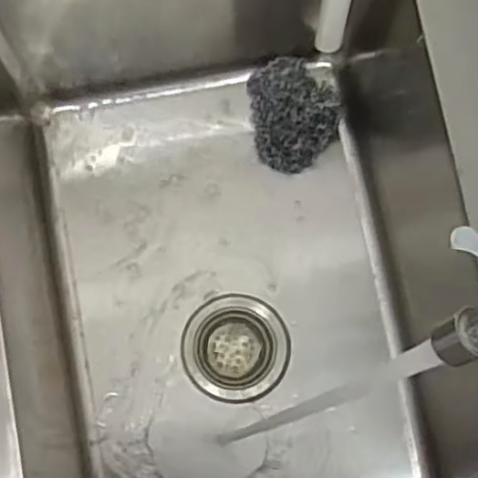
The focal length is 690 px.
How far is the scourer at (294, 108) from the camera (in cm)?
76.3
